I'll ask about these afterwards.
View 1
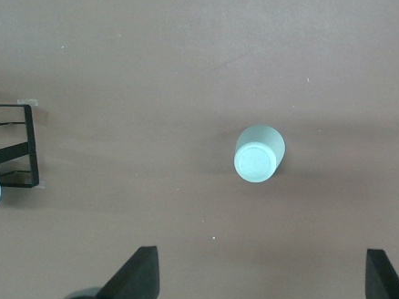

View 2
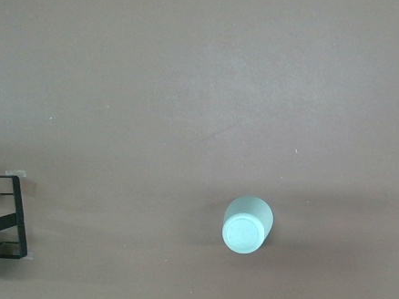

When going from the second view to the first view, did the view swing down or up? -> Down.
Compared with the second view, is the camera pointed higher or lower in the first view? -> Lower.
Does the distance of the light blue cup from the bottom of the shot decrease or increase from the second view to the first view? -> Increase.
